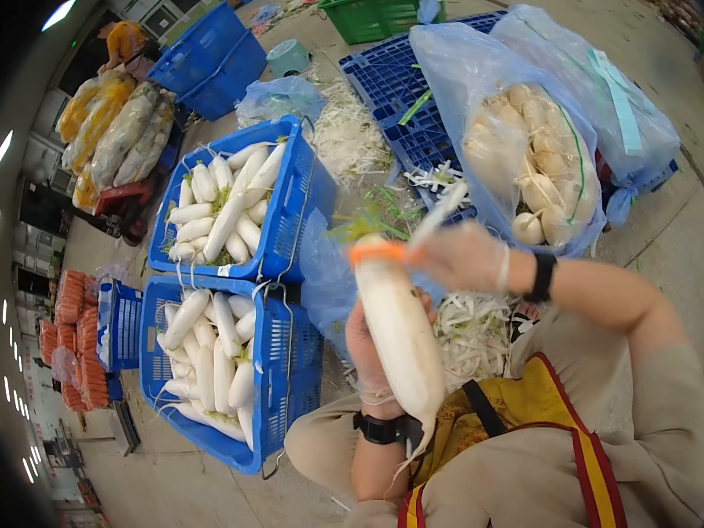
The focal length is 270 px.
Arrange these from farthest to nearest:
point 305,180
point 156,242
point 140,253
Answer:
point 140,253
point 156,242
point 305,180

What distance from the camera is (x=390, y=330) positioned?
0.857ft

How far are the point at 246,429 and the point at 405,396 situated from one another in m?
0.557

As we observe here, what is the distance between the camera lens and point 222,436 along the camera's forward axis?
590 mm

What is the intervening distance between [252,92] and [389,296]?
48.67 inches

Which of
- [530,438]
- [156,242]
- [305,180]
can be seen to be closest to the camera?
[530,438]

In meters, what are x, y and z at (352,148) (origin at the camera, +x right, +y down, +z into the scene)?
(-0.007, -0.452, 0.993)

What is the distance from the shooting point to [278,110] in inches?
40.32

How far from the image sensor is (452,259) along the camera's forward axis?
0.873ft

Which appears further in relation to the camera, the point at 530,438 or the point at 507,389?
the point at 507,389

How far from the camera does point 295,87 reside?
3.368ft

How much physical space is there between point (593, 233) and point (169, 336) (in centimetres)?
112.2

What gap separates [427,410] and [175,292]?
100.4 cm

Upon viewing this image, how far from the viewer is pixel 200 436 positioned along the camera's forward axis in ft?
1.887

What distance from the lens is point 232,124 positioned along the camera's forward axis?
1648mm

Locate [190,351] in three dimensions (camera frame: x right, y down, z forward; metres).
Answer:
(-0.504, 0.261, 0.694)

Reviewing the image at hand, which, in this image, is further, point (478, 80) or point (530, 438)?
point (478, 80)

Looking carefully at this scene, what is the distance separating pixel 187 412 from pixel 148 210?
2012mm

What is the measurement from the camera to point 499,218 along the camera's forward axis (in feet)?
1.729

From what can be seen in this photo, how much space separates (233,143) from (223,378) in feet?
2.466

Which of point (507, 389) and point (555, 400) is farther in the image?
point (507, 389)

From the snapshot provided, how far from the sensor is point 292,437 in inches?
13.52

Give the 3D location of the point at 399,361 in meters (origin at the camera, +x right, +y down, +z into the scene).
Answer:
(0.044, 0.093, 0.246)
